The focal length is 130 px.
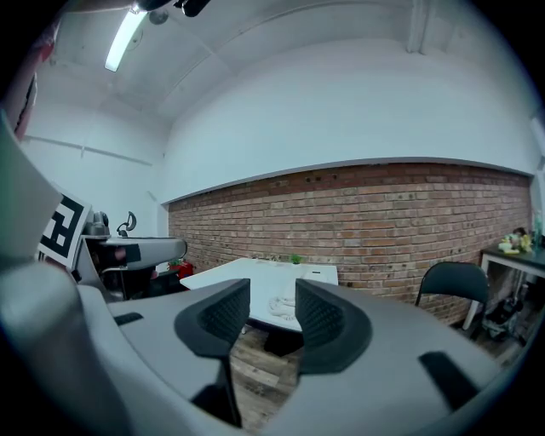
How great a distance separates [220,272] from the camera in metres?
0.76

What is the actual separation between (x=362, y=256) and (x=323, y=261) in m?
0.27

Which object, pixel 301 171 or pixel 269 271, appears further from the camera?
pixel 301 171

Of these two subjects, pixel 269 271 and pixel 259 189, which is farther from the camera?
pixel 259 189

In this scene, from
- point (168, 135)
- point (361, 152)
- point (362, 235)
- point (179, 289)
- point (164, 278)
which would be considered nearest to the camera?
point (361, 152)

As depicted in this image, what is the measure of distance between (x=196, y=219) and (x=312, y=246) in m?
1.37

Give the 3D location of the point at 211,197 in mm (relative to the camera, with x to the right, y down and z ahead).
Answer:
(-674, -203, 1350)

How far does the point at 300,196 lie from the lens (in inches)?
36.56

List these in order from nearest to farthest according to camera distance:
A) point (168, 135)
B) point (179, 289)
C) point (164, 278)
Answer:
point (164, 278)
point (179, 289)
point (168, 135)

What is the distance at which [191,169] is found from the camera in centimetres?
134.7

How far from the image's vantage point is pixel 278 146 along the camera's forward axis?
2.856 feet

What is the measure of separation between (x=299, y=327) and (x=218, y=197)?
1299 millimetres

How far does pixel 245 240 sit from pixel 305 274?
2.256 feet

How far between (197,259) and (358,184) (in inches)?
71.71

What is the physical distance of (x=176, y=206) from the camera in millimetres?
1729

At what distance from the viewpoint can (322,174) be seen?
0.86 m

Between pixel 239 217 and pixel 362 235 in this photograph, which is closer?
pixel 362 235

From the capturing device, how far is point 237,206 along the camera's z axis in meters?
1.18

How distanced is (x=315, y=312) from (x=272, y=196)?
974 mm

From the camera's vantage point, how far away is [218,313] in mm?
67

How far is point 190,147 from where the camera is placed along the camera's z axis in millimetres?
1416

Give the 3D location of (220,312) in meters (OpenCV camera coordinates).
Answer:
(-0.034, 0.063, 0.069)

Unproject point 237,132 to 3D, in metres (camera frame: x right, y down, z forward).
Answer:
(-0.326, -0.782, 1.056)
